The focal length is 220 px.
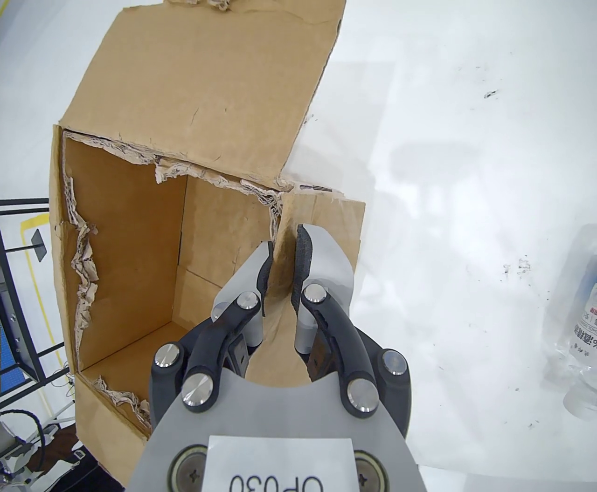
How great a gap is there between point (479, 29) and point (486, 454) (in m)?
0.47

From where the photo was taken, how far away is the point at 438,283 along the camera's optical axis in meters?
0.23

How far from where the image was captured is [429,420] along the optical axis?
0.858 ft

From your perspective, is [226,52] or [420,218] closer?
[226,52]

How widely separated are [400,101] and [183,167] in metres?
0.22

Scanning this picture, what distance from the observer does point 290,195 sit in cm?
10.2

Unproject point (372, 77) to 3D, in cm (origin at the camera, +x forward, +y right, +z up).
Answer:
(22.2, 9.8, 17.2)

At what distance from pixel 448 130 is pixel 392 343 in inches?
9.57

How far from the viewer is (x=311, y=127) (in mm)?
259

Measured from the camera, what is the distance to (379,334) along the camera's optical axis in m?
0.27

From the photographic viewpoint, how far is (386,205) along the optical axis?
24.0 centimetres

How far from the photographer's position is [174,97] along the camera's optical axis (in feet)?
0.41

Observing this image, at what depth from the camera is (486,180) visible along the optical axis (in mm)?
197

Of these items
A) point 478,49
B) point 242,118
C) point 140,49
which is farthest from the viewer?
point 478,49

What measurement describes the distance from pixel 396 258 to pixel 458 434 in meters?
0.24

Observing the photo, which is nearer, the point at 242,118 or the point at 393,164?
the point at 242,118

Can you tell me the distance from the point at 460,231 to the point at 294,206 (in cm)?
21.0

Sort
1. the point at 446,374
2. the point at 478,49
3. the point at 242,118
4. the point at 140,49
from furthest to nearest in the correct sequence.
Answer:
the point at 446,374, the point at 478,49, the point at 140,49, the point at 242,118

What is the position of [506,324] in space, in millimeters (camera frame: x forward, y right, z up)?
(210, 238, -87)

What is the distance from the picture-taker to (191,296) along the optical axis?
0.33 metres

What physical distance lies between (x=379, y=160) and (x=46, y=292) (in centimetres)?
294.8

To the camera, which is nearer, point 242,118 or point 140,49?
point 242,118

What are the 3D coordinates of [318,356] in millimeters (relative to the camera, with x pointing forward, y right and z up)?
(77, 13, -40)
